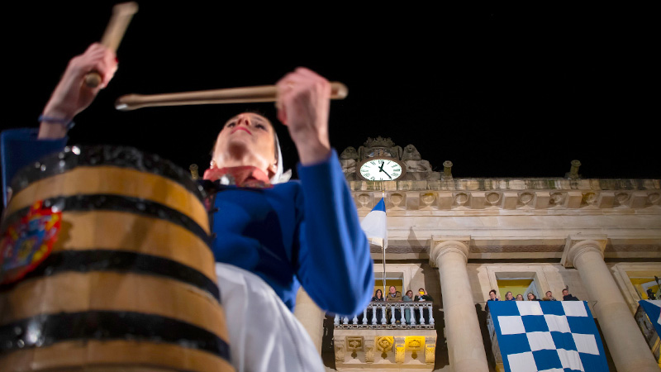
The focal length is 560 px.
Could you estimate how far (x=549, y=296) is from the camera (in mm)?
15844

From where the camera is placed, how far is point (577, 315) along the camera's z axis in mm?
13430

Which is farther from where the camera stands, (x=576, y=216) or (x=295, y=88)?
(x=576, y=216)

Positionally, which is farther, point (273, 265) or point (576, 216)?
point (576, 216)

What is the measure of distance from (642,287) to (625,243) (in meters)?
1.45

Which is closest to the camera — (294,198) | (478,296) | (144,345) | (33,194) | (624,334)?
(144,345)

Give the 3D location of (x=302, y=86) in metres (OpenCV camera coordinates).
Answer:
(-0.10, -0.35, 1.99)

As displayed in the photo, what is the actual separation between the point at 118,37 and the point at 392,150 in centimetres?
2041

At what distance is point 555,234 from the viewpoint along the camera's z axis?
57.6 ft

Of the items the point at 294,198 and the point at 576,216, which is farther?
the point at 576,216

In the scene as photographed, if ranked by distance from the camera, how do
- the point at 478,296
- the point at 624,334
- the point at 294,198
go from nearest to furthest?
the point at 294,198 < the point at 624,334 < the point at 478,296

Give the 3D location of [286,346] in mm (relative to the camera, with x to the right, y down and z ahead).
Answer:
(-143, 519, 1815)

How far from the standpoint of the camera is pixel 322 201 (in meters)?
1.96

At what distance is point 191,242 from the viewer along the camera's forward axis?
5.17ft

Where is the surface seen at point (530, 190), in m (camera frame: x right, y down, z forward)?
(6.32, 0.14, 17.81)

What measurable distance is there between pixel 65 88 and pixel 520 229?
56.0 ft

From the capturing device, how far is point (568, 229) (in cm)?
1758

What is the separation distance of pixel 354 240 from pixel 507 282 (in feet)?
57.7

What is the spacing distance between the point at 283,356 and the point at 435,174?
1991 cm

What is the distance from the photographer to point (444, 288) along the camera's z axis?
15.8m

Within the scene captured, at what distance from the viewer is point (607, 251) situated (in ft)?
58.3

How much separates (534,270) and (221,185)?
17033 millimetres

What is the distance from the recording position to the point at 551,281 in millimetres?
17500
